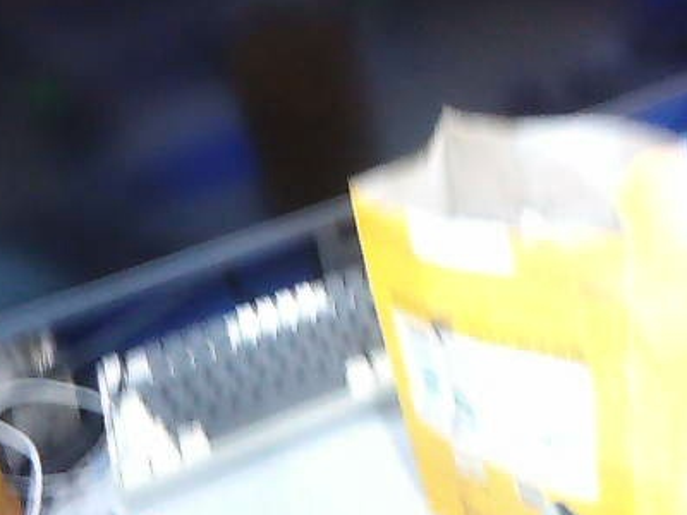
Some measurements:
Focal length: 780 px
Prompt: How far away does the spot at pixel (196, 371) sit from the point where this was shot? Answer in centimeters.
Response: 67.4 cm.

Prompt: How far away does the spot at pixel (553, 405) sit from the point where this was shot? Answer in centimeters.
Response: 41.0 cm.

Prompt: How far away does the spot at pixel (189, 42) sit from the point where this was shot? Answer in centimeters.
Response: 49.2 cm.

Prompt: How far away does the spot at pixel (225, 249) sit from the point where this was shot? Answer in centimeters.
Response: 58.2 cm.

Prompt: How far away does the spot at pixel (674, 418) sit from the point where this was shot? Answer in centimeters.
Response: 43.3 cm.

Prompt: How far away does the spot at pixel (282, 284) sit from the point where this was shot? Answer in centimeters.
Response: 77.3 cm.

